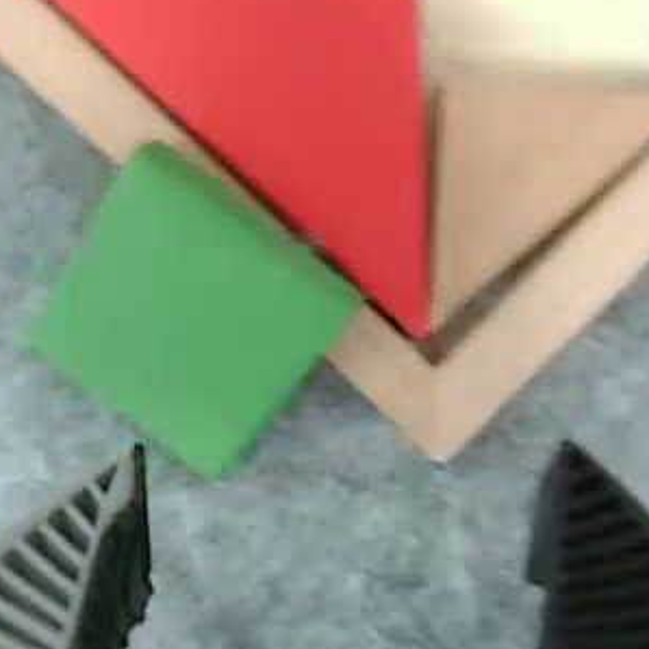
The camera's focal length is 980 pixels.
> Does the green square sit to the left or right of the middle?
left
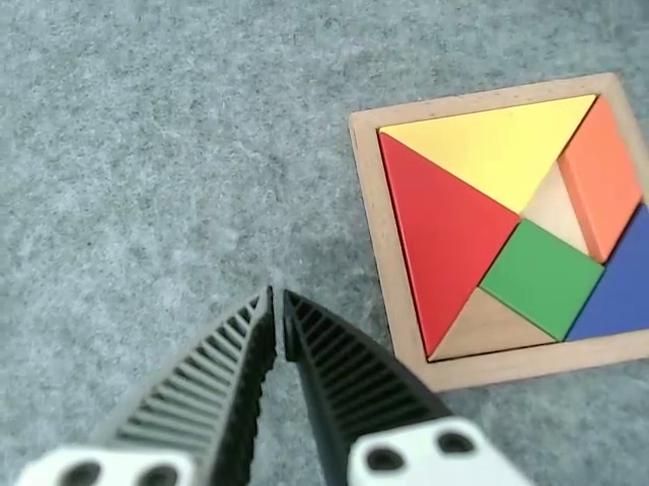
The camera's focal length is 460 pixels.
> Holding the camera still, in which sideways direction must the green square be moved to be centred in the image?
left
